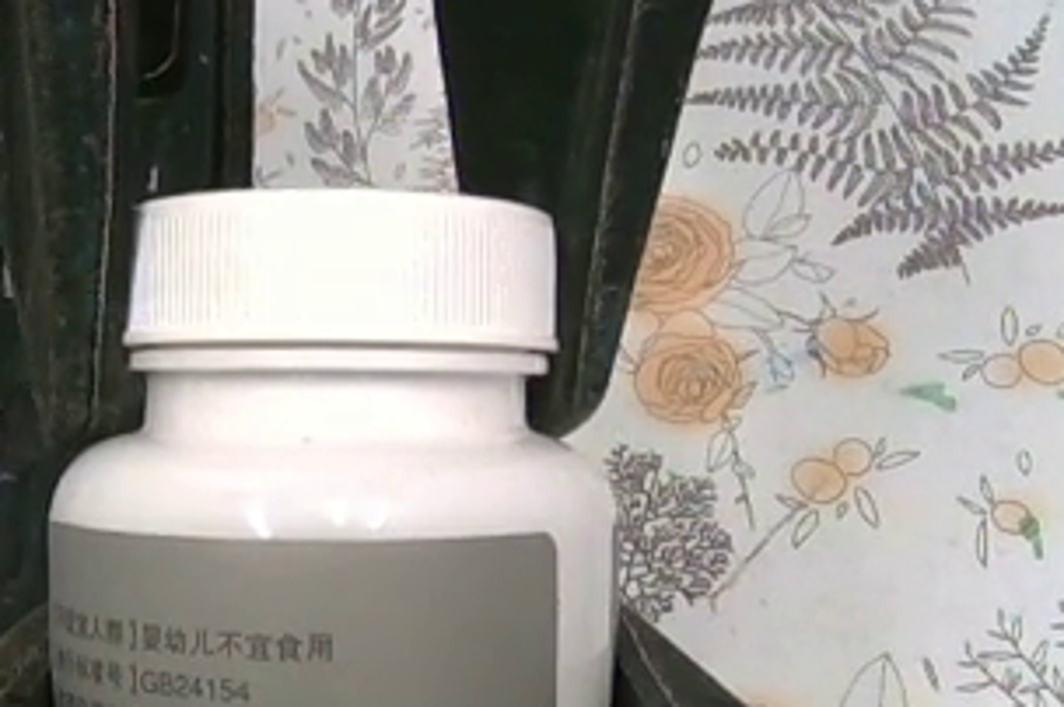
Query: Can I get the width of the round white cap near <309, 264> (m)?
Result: approx. 0.012 metres
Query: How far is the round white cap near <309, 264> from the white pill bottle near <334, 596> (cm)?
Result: approx. 2.5 centimetres
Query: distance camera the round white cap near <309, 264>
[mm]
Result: approx. 105 millimetres
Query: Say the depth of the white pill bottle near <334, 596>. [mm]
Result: approx. 101 millimetres
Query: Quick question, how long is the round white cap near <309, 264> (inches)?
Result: approx. 1.4 inches
